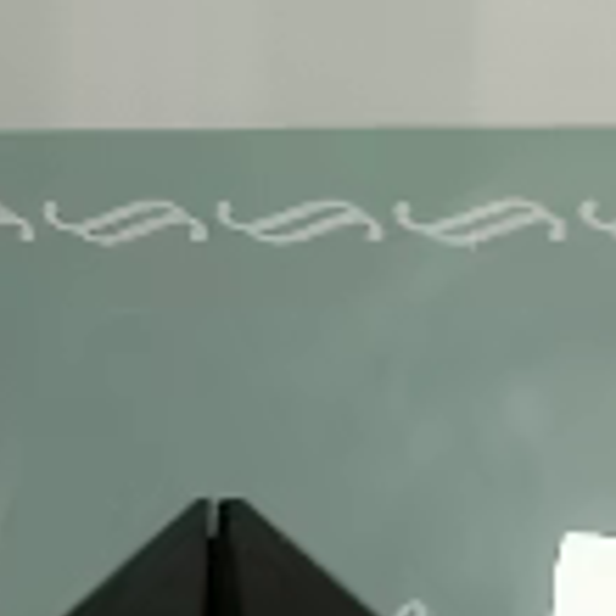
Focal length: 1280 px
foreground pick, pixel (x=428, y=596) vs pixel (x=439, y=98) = pixel (x=439, y=98)
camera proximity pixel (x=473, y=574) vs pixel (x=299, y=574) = pixel (x=299, y=574)
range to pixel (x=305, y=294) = 0.277 meters
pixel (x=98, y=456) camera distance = 0.296 meters
